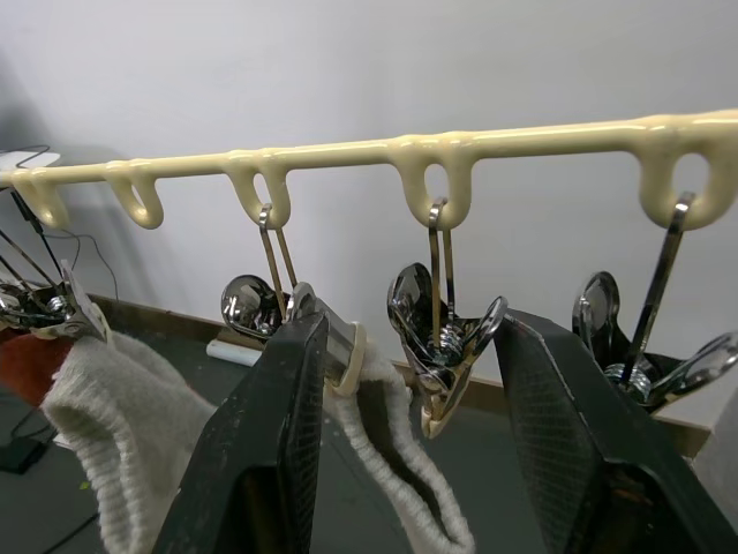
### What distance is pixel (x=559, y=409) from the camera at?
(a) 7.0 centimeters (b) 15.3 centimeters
a

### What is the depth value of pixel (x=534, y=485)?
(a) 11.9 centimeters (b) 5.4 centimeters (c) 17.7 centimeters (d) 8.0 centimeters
d

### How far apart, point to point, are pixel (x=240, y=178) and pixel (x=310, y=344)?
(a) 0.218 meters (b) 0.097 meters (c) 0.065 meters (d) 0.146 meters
c

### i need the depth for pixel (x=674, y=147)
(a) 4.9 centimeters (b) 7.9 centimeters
b

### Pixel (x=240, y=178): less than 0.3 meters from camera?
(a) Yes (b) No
a

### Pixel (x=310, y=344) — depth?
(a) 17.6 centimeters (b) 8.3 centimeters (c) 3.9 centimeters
b

